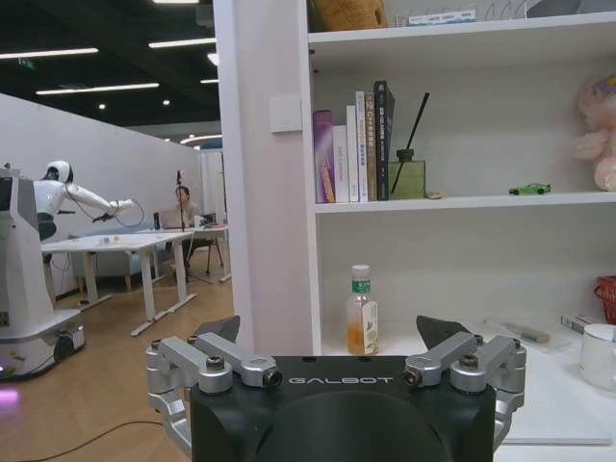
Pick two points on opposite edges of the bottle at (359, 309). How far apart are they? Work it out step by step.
Real size ≈ 6.3 cm
Edges: (347, 309), (376, 309)
Size in the image = 376 - 347 = 29 px
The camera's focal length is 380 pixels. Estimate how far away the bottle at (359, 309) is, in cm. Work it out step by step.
Distance = focal length * real size / size in the image = 380 * 6.3 / 29 = 82.6 cm
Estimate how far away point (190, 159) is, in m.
5.909
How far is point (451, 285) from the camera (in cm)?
103.1
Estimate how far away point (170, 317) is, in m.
3.362
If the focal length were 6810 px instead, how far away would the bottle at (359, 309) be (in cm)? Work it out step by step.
Distance = focal length * real size / size in the image = 6810 * 6.3 / 29 = 1479.4 cm
